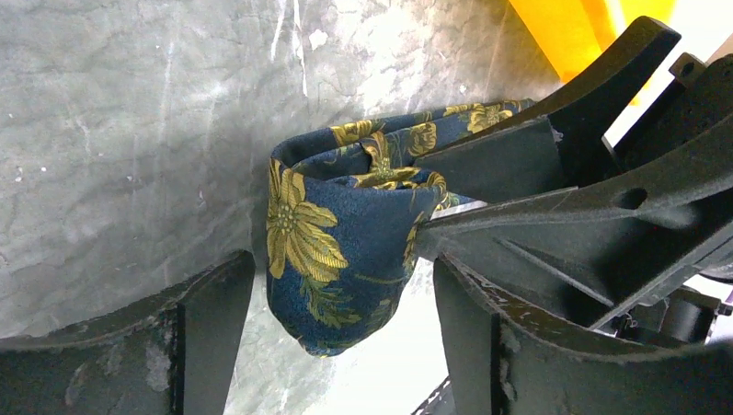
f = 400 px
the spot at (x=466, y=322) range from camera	10.1 cm.
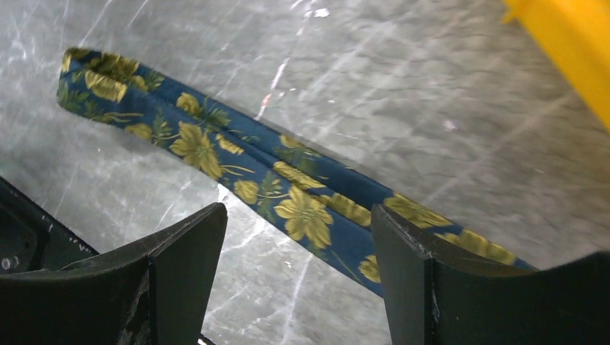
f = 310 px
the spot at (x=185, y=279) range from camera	10.0 cm.
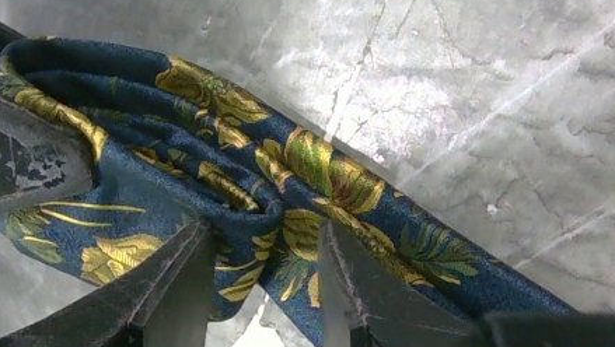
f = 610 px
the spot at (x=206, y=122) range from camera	16.0 cm.
